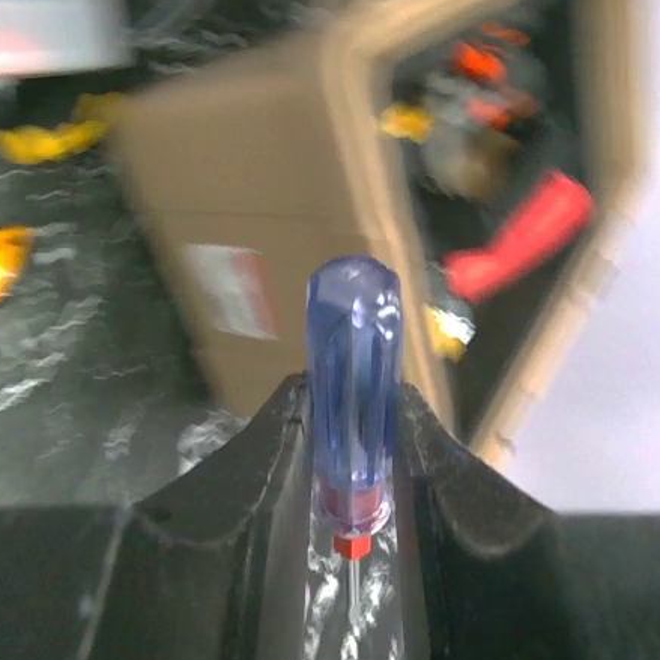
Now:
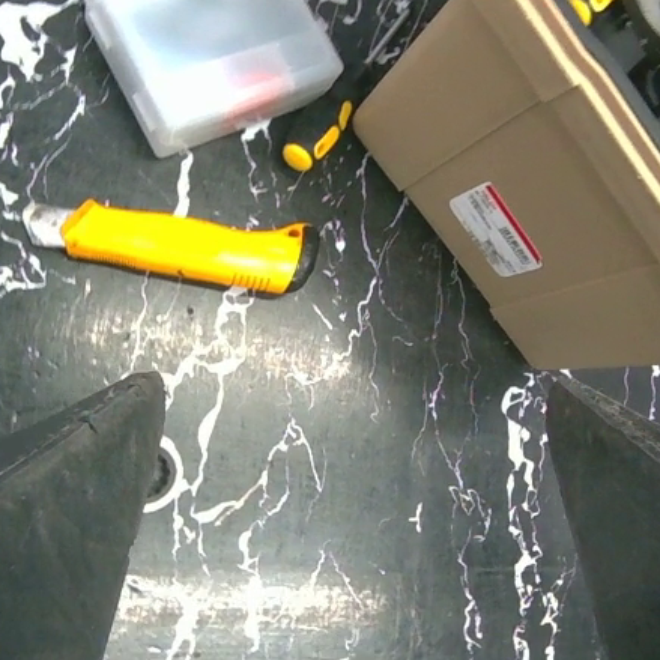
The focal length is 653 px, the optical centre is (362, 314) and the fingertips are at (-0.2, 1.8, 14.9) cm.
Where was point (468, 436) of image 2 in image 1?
[138, 476]
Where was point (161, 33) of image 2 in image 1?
out of view
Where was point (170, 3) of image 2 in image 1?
out of view
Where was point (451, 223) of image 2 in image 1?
[184, 263]
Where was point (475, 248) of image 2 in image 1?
[202, 297]
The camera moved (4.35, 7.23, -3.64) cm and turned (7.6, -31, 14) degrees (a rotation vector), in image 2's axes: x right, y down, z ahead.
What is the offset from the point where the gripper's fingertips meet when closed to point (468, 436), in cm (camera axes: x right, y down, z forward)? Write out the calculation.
Same point in image 1: (138, 476)
Lens distortion: small
With the camera's turn undone = (138, 476) rotated by (-7.6, 31, -14) degrees = (555, 576)
Disparity in y = 576 − 436 = 140 px
Pixels from centre = 576 − 314 = 262 px
Depth = (focal length × move down − pixels from centre × move ahead) / disparity = (653 × 7.23 − 262 × (-3.64)) / 140 = (4721.19 − (-953.68)) / 140 = 5674.87 / 140 = 40.5 cm
Right of the camera = (x − centre x) × depth / focal length = (468 − 362) × 40.5 / 653 = 6.6 cm
Down from the camera = (y − centre y) × depth / focal length = (436 − 314) × 40.5 / 653 = 7.6 cm
From the fingertips = (right, down, depth) − fingertips = (6.6, 7.6, 40.5) − (-0.2, 1.8, 14.9) = (6.8, 5.8, 25.6) cm
If I closed now, would that point be between the fingertips? no
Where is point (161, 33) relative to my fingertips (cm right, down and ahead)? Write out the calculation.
Same point in image 1: out of view, so can't triangulate
Depth ≈ 31.0 cm
Right of the camera ≈ -9.6 cm
Down from the camera ≈ -13.5 cm
From the fingertips = (right, down, depth) − fingertips = (-9.6, -13.5, 31.0) − (-0.2, 1.8, 14.9) = (-9.4, -15.3, 16.1) cm
If I closed now, would that point be between the fingertips? no
